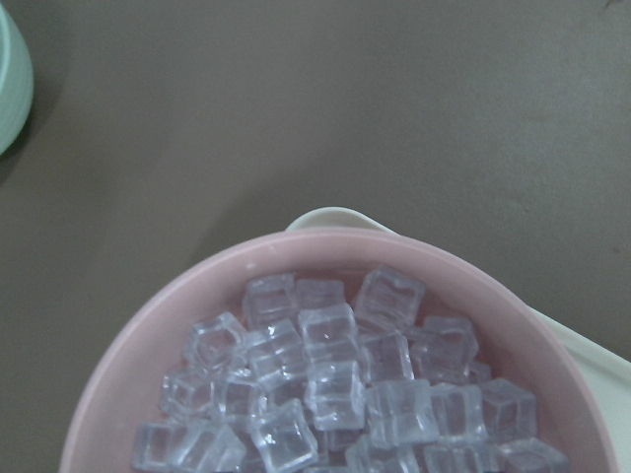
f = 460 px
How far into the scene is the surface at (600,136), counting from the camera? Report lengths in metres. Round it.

0.27 m.

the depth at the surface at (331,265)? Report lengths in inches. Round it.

8 in.

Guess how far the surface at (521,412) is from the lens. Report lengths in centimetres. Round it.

19 cm.

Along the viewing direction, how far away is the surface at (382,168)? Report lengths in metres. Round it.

0.28 m.

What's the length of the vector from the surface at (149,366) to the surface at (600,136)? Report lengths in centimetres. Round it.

28 cm.

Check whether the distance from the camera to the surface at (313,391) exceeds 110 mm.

Yep.

